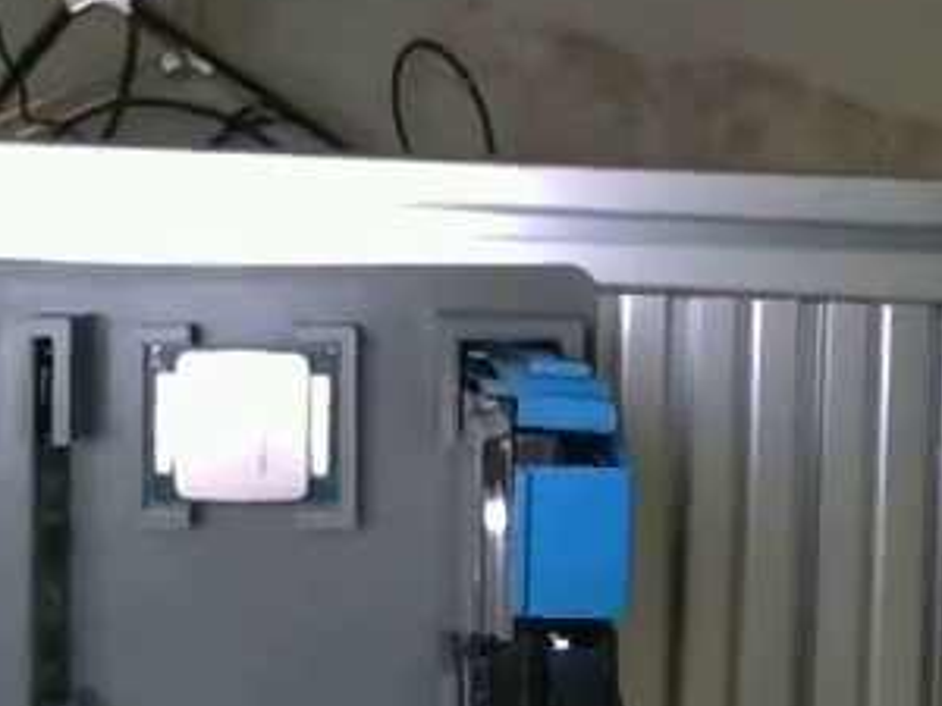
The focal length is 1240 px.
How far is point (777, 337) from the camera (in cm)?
37.3
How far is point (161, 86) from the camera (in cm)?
116.3
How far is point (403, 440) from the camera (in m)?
0.360
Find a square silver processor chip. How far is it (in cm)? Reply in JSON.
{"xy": [243, 415], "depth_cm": 34.6}
